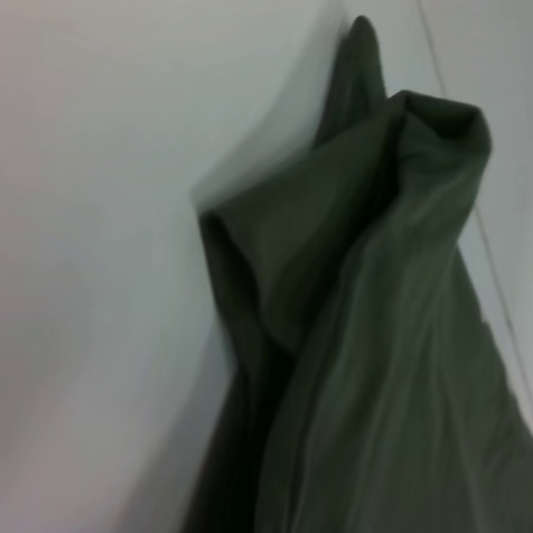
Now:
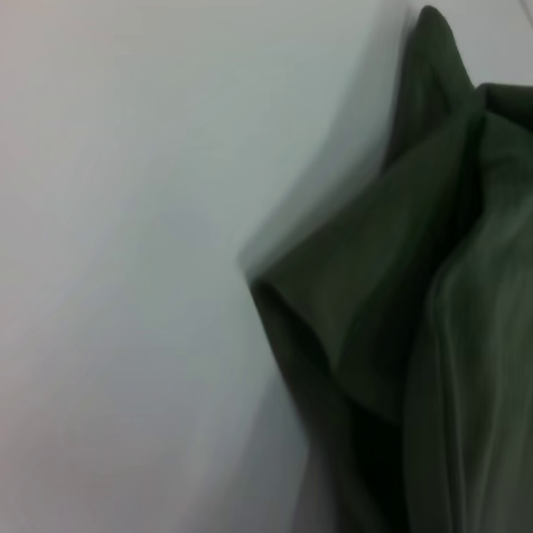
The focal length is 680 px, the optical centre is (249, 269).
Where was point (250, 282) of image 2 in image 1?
[200, 215]
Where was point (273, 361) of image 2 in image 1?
[210, 294]
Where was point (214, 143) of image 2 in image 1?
[184, 80]
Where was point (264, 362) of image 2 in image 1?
[202, 293]
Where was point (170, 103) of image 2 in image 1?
[154, 31]
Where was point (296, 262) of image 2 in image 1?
[242, 205]
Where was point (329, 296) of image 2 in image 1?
[268, 240]
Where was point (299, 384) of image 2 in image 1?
[229, 321]
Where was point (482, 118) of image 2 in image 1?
[402, 116]
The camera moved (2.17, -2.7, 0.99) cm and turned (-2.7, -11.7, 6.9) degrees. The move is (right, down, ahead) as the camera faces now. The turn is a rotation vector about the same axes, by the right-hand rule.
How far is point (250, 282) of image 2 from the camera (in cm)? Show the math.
Match in image 1: (200, 215)
Lens distortion: small
Without the rotation = (200, 215) rotated by (2.7, 11.7, -6.9) degrees = (331, 180)
Disparity in y = 180 − 282 = -102 px
Pixels from centre = 180 − 269 = -89 px
Depth = (focal length × move down − pixels from centre × move ahead) / disparity = (680 × (-2.7) − (-89) × 0.99) / (-102) = (-1836 − (-88.11)) / (-102) = -1747.89 / (-102) = 17.1 cm
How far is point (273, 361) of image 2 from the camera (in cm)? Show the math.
Match in image 1: (210, 294)
Lens distortion: small
Without the rotation = (210, 294) rotated by (2.7, 11.7, -6.9) degrees = (351, 258)
Disparity in y = 258 − 361 = -103 px
Pixels from centre = 258 − 269 = -11 px
Depth = (focal length × move down − pixels from centre × move ahead) / disparity = (680 × (-2.7) − (-11) × 0.99) / (-103) = (-1836 − (-10.89)) / (-103) = -1825.11 / (-103) = 17.7 cm
